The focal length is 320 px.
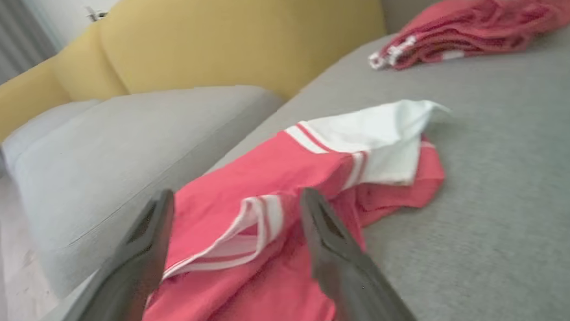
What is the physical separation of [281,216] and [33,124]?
2.221 m

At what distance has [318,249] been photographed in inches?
3.36

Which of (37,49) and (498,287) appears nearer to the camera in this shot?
(498,287)

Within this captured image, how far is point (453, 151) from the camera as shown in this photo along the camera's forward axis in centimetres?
23.9

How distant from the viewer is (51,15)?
2.311m

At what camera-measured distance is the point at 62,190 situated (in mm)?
546

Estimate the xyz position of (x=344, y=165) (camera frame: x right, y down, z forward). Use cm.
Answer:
(3.1, 0.3, 18.0)

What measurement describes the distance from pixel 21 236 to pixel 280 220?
1735 mm

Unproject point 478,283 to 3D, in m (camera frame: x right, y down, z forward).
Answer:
(0.089, 0.057, 0.157)

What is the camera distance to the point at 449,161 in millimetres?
231

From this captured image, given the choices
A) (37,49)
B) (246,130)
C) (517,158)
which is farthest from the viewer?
(37,49)

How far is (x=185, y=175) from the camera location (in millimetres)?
521

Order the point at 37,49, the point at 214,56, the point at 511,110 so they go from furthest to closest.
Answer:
the point at 37,49 > the point at 214,56 > the point at 511,110

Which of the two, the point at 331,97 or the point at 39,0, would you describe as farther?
the point at 39,0

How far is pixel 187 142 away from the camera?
554 millimetres

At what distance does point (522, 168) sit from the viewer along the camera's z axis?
208mm

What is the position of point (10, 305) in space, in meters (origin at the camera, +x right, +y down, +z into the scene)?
(-0.908, 0.486, 0.889)

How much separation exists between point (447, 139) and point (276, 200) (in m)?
0.159

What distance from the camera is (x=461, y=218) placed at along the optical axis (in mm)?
189

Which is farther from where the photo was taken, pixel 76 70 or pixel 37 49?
pixel 37 49

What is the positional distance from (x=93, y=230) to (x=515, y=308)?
1.590 feet

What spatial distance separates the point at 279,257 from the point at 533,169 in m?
0.159

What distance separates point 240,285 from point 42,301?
3.535 feet
